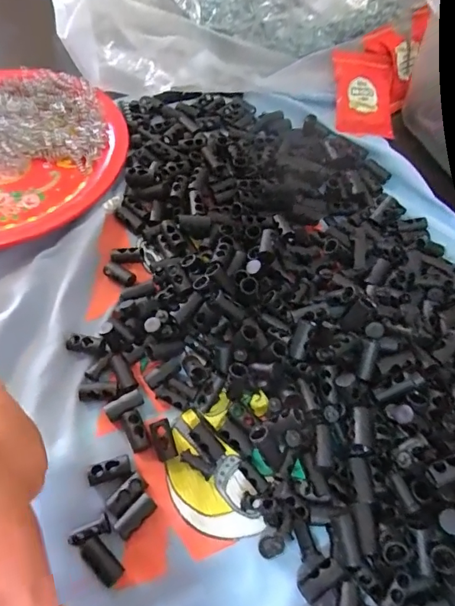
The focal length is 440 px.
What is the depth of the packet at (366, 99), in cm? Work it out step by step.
Edges: (361, 51), (363, 135)
Real span ≈ 6.1 cm
Span in the image = √((363 − 361)² + (135 − 51)²) = 84 px
Distance = focal length × real span / span in the image = 440 × 6.1 / 84 = 32.0 cm
